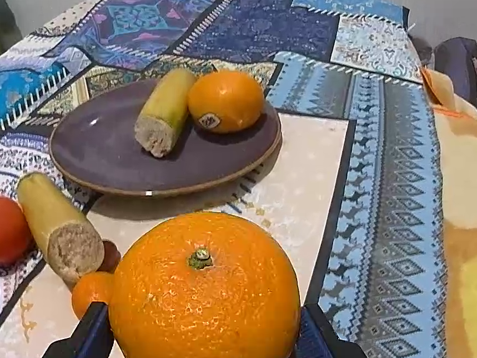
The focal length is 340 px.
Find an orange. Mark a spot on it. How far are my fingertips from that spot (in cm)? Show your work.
Where the fingertips would meet: pixel (204, 320), depth ≈ 12.9 cm
Orange: pixel (204, 302), depth ≈ 9.4 cm
Forward = object depth - fingertip depth = 9.4 - 12.9 = -3.5 cm
Right of the fingertips ≈ 0.0 cm
Down from the fingertips ≈ -1.5 cm
Total distance = sqrt(forward^2 + right^2 + down^2) = sqrt((-3.5)^2 + 0.0^2 + (-1.5)^2) = 3.8 cm
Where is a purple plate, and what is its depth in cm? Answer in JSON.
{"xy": [93, 147], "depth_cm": 27.6}
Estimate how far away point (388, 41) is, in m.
0.374
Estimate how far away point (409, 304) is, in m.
0.169
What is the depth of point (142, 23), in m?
0.469
